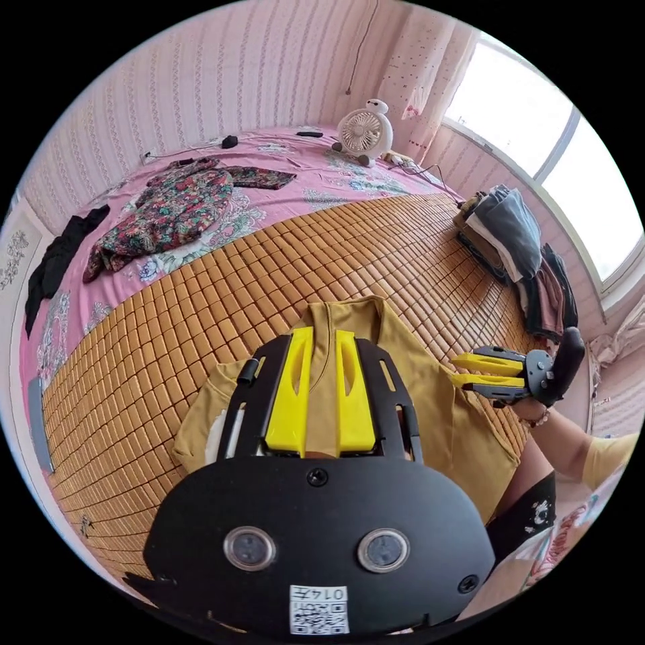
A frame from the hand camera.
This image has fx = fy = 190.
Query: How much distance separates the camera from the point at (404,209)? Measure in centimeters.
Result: 52.8 cm or so.
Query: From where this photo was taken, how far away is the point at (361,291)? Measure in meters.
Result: The camera is 0.357 m from the point at (361,291).
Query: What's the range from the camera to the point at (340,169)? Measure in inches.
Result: Depth: 22.9 in.
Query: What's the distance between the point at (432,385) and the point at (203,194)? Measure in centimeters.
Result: 70.4 cm
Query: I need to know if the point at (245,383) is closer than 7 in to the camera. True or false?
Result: true
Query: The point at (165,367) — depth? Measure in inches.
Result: Depth: 9.3 in.
